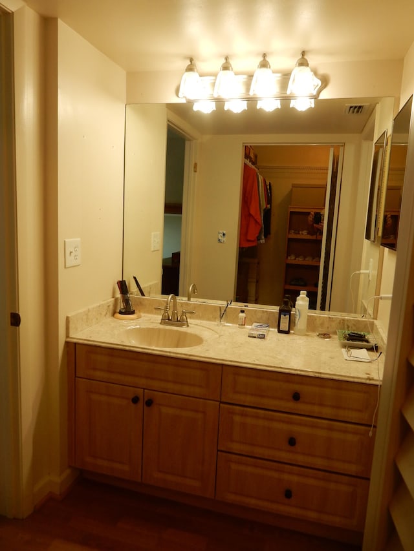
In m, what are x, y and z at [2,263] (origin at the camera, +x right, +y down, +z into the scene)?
(-0.84, -0.05, 1.57)

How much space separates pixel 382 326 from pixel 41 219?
164 centimetres

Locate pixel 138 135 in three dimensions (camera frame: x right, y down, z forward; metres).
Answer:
(-0.39, -0.81, 2.20)

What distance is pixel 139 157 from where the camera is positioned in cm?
222

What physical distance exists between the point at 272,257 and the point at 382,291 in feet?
1.91

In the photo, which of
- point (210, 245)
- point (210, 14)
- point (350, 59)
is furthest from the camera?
point (210, 245)

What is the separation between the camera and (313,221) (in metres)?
2.02

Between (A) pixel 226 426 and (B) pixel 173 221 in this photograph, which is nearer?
(A) pixel 226 426

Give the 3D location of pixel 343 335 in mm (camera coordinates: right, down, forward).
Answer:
(666, 294, 1860)

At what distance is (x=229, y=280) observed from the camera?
2195mm

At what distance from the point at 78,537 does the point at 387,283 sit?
1761mm

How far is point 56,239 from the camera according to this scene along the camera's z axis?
5.52 feet

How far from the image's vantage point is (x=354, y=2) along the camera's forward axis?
4.42 feet

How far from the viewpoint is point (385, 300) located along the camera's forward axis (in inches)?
69.8

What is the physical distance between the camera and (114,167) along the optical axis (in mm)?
2104

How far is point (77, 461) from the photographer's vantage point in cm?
186

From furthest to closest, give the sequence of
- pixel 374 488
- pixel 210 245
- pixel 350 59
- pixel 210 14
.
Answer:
pixel 210 245 → pixel 350 59 → pixel 210 14 → pixel 374 488

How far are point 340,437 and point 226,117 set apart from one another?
1669 millimetres

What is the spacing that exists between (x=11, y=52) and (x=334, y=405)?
6.05 ft

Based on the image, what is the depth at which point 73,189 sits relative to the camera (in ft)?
5.75

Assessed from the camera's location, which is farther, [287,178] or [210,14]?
[287,178]

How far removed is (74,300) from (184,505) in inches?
44.2

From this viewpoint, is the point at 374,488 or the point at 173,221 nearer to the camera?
the point at 374,488
